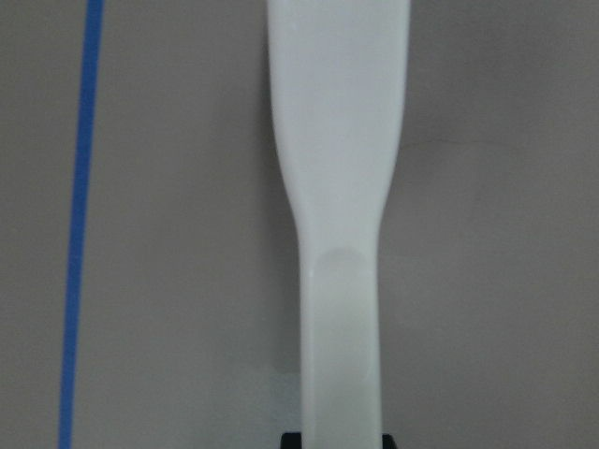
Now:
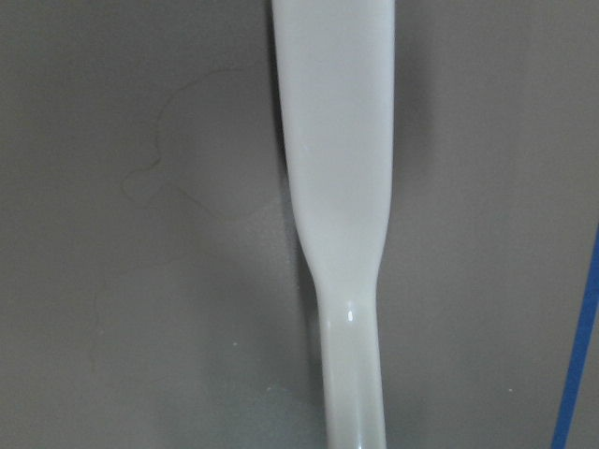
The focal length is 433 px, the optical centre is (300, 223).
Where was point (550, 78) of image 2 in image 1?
out of view
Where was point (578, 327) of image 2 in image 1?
out of view
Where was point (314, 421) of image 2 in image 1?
out of view
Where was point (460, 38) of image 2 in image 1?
out of view
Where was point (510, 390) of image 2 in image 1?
out of view
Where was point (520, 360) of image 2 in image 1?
out of view
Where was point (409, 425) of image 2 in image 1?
out of view
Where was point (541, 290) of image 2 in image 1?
out of view
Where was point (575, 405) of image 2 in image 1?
out of view
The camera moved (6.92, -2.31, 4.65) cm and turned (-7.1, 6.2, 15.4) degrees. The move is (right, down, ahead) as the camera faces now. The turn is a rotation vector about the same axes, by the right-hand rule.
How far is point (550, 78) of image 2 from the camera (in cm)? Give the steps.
Same point in image 1: out of view, so can't triangulate
Depth by eye: about 20.5 cm
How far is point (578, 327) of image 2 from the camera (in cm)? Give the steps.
Same point in image 1: out of view, so can't triangulate
Depth by eye: about 25.7 cm
